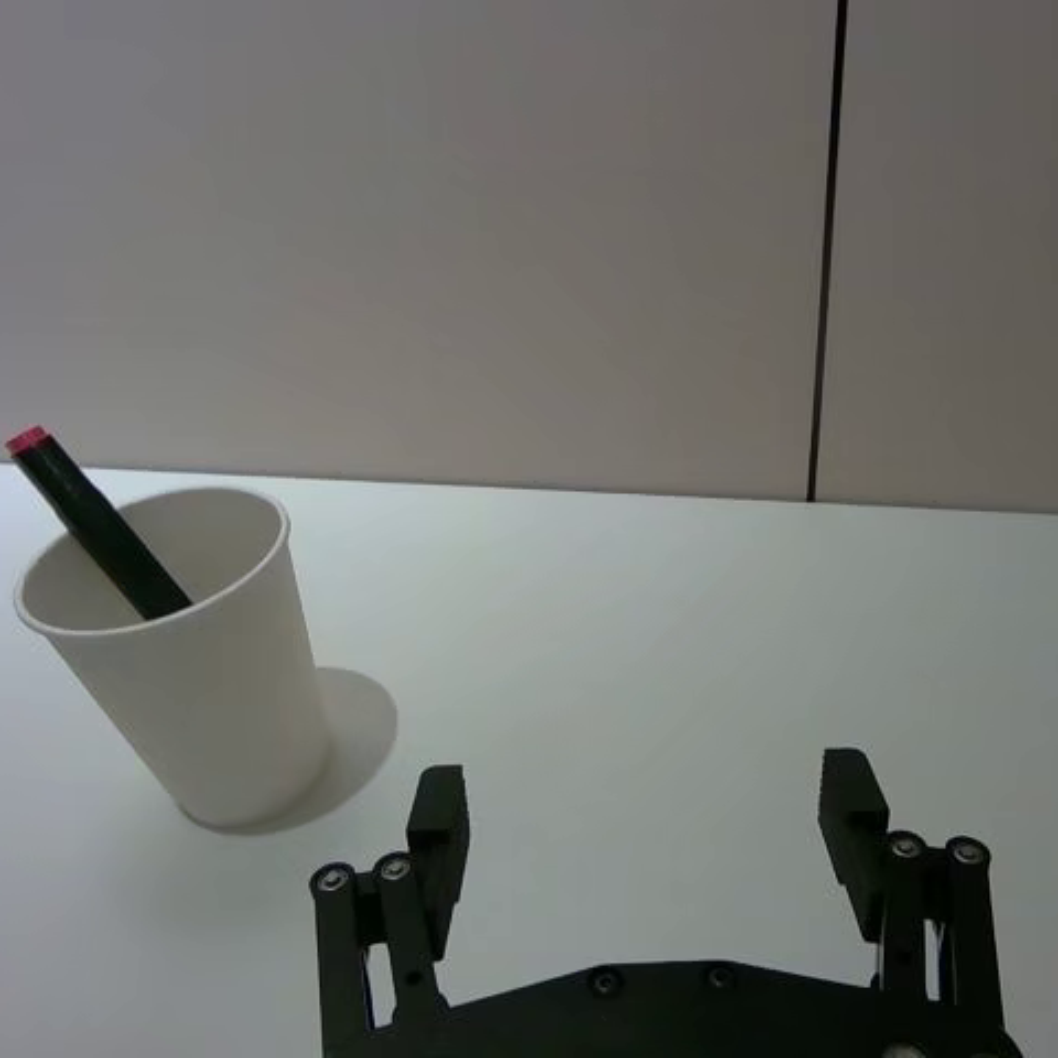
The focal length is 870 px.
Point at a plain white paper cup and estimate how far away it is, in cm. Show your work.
Location: (210, 693)
Endpoints: (114, 722), (291, 572)
Span in the image = sqrt((291 - 114)**2 + (722 - 572)**2) = 232 px
Actual span ~ 7.7 cm
Depth = focal length * actual span / span in the image = 870 * 7.7 / 232 = 28.9 cm
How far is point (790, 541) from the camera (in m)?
0.47
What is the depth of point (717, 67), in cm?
37.9
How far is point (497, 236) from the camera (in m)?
0.44
